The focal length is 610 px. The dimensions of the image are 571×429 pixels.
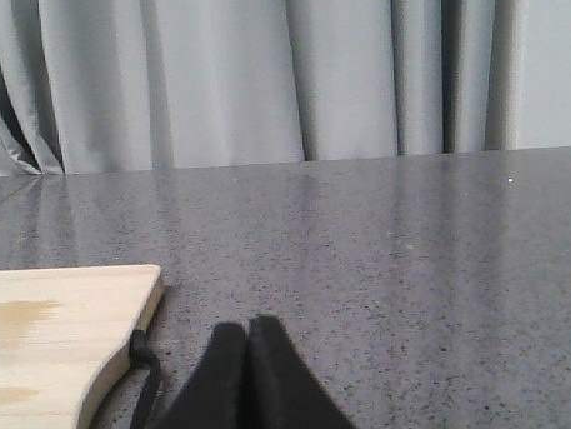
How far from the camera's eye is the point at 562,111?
71.1cm

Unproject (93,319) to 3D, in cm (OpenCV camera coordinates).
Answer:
(-10.7, 5.8, 33.8)

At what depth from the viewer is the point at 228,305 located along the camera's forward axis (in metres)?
0.38

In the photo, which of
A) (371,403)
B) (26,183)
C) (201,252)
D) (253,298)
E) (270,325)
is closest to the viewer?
(270,325)

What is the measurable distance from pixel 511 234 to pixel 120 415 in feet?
1.05

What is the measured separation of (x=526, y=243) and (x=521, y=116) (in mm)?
304

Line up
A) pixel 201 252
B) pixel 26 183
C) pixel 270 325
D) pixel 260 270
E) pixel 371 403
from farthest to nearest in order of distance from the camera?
pixel 26 183, pixel 201 252, pixel 260 270, pixel 371 403, pixel 270 325

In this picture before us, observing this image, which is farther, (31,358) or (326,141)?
(326,141)

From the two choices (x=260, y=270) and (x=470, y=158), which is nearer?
(x=260, y=270)

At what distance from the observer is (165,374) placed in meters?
0.32

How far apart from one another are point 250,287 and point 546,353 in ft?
0.58

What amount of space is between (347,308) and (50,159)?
1.593ft

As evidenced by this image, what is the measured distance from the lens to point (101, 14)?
0.69m

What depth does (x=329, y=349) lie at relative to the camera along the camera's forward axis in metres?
0.33

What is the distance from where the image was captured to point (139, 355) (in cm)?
31.7

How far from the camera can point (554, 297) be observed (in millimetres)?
377

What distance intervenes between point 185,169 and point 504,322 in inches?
17.85

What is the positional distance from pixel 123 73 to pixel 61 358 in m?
0.48

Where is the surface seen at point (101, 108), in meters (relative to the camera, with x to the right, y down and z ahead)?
(-0.219, -0.127, 0.717)

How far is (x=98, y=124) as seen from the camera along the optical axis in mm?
719

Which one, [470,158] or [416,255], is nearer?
[416,255]

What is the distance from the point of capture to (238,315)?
0.37 m

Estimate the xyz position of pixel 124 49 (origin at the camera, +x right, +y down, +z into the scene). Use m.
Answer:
(-0.189, -0.194, 0.707)
